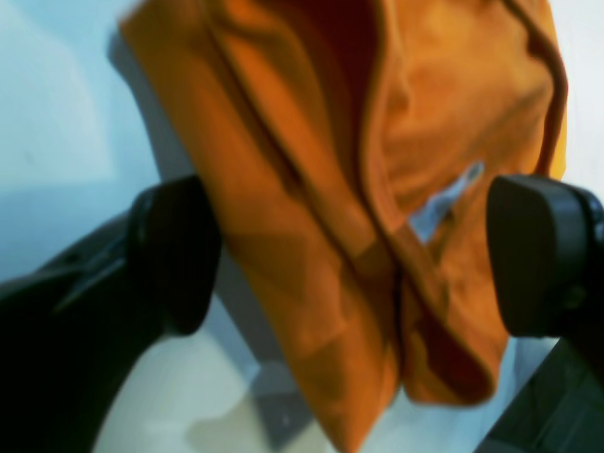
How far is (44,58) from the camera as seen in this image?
0.307 ft

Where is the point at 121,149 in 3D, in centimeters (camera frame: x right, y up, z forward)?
(-4.4, 1.9, 10.2)

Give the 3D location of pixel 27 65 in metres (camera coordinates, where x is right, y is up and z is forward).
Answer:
(-0.059, 0.036, 0.092)

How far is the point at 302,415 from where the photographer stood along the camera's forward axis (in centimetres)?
13.6

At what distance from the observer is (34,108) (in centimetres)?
9.4

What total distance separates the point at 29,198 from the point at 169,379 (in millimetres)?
58

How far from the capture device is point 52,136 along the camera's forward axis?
9.5cm

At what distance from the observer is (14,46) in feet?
0.30

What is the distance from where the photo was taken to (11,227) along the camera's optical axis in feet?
0.31

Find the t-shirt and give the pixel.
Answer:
[355, 197]

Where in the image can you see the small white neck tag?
(442, 201)

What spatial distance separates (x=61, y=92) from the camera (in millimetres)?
96

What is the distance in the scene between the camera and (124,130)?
10.2 cm
